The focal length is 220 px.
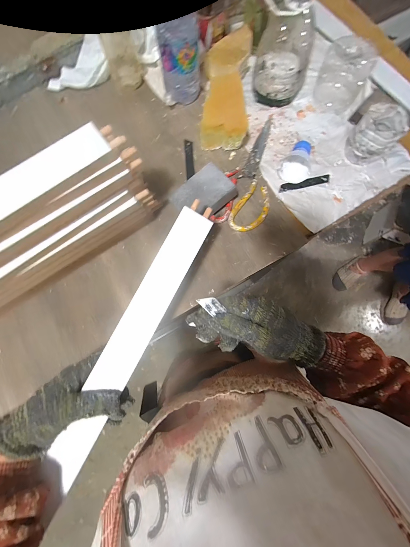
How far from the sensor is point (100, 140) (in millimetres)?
246

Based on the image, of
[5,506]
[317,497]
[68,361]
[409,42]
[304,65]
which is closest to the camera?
[317,497]

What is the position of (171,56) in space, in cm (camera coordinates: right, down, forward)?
(-5.5, -35.5, 36.6)

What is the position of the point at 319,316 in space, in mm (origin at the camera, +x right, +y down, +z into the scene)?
(601, 227, 1173)

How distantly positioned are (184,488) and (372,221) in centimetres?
146.0

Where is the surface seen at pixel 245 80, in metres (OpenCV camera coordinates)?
(0.085, -0.405, 0.469)

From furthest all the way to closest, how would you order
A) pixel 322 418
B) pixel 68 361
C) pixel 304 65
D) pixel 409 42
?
pixel 409 42 → pixel 304 65 → pixel 68 361 → pixel 322 418

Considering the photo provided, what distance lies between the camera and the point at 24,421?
244 mm

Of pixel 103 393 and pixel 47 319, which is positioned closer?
pixel 103 393

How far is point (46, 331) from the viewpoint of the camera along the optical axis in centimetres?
36.9

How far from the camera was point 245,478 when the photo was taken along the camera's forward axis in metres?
0.160

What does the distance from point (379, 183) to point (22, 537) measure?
695mm

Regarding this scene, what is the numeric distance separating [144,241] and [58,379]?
23.6cm

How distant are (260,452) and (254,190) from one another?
0.379 metres

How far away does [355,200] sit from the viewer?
1.351 ft

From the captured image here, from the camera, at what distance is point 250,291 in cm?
122.8

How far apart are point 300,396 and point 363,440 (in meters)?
0.049

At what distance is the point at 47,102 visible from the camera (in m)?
0.459

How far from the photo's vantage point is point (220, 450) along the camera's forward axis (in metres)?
0.180

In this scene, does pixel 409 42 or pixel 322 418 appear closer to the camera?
pixel 322 418

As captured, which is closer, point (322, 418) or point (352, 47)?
point (322, 418)

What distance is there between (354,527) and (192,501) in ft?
0.325

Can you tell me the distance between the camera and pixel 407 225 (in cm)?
101.7
